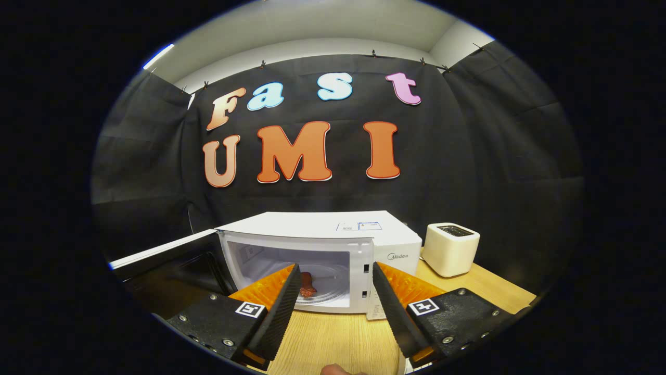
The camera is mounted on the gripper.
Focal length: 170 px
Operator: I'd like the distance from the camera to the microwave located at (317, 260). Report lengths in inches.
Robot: approximately 20.7 inches
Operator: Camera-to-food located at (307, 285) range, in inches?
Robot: approximately 14.6 inches
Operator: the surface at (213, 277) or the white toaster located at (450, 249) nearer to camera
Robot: the surface at (213, 277)
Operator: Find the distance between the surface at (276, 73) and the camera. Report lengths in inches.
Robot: approximately 27.0 inches
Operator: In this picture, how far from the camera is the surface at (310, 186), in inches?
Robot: approximately 28.4 inches
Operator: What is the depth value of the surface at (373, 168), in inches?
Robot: approximately 27.9 inches
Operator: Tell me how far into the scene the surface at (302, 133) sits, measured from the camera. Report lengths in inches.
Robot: approximately 28.1 inches
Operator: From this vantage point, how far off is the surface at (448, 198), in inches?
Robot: approximately 26.4 inches
